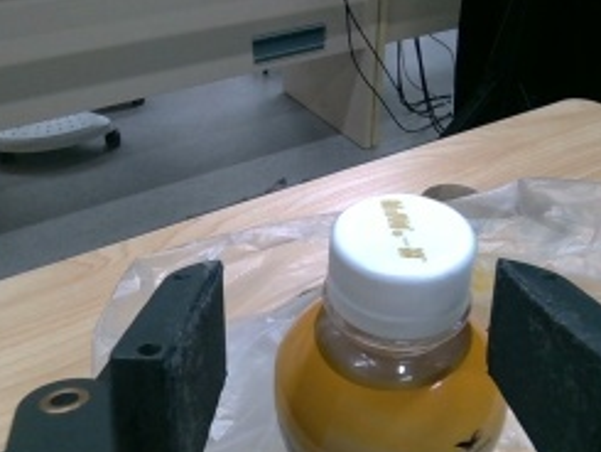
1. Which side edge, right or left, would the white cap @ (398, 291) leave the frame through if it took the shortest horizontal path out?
right
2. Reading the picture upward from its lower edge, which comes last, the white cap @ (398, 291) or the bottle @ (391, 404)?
the white cap
